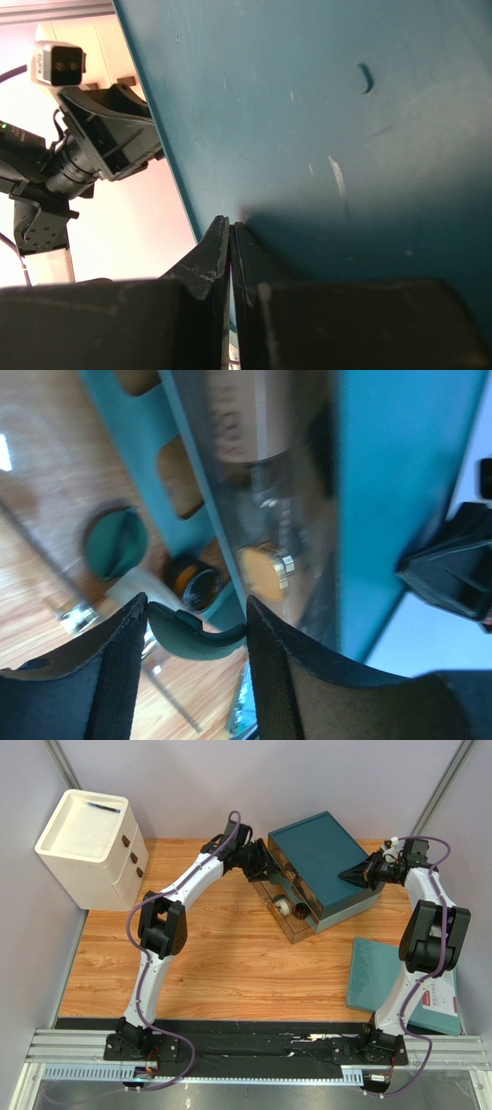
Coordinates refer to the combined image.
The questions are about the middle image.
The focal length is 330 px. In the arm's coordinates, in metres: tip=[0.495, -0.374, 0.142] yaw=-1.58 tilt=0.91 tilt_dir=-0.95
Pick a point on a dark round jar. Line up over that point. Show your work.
Dark round jar: pixel (197, 585)
Going straight down, the gripper lands at: (67, 536)
Error right in the picture ≈ 0.095 m
Error up in the picture ≈ -0.060 m
Picture right, in the arm's axes = (cos(yaw), sin(yaw)) = (cos(-1.58), sin(-1.58)) = (-0.009, -1.000)
Picture up, in the arm's axes = (-sin(yaw), cos(yaw)) = (1.000, -0.009)
Move = error right · picture right + error up · picture up = 0.095 · (-0.009, -1.000) + (-0.060) · (1.000, -0.009) = (-0.061, -0.094) m
Goal = tip + move = (0.495, -0.374) + (-0.061, -0.094) = (0.434, -0.468) m
Distance to move = √((-0.061)² + (-0.094)²) = 0.112 m
Lined up already (within 0.02 m)? 0.112 ≥ 0.02, so no
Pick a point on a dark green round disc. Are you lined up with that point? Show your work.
Dark green round disc: pixel (196, 639)
Going straight down, the gripper lands at: (67, 536)
Error right in the picture ≈ -0.011 m, ignoring height (the point only appears right of the landing spot because of the viewpoint)
Error up in the picture ≈ -0.011 m
Picture right, in the arm's axes = (cos(yaw), sin(yaw)) = (cos(-1.58), sin(-1.58)) = (-0.009, -1.000)
Picture up, in the arm's axes = (-sin(yaw), cos(yaw)) = (1.000, -0.009)
Move = error right · picture right + error up · picture up = -0.011 · (-0.009, -1.000) + (-0.011) · (1.000, -0.009) = (-0.011, 0.011) m
Goal = tip + move = (0.495, -0.374) + (-0.011, 0.011) = (0.484, -0.363) m
Distance to move = √((-0.011)² + 0.011²) = 0.016 m
Lined up (within 0.02 m)? 0.016 < 0.02, so yes
